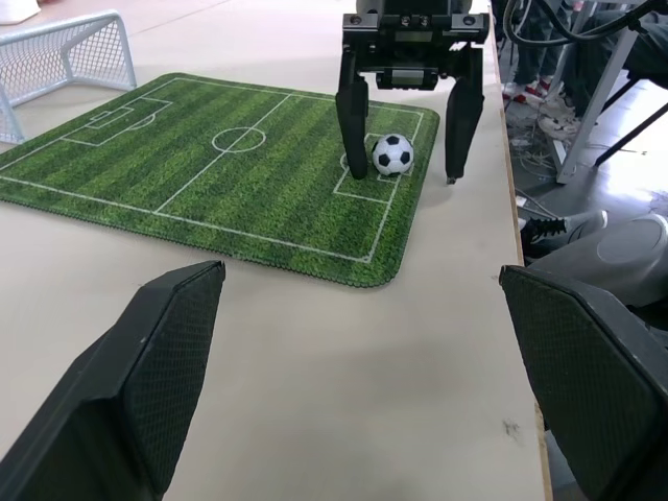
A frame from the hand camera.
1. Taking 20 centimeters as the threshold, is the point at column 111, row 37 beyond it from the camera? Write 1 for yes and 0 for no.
1
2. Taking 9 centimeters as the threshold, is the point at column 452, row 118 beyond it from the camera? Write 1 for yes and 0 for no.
1
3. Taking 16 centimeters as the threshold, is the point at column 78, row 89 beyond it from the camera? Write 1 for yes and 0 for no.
1
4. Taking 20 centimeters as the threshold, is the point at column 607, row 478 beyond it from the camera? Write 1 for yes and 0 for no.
0
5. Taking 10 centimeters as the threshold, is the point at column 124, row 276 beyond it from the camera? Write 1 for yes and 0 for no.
1
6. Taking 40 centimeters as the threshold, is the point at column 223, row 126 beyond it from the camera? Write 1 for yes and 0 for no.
0
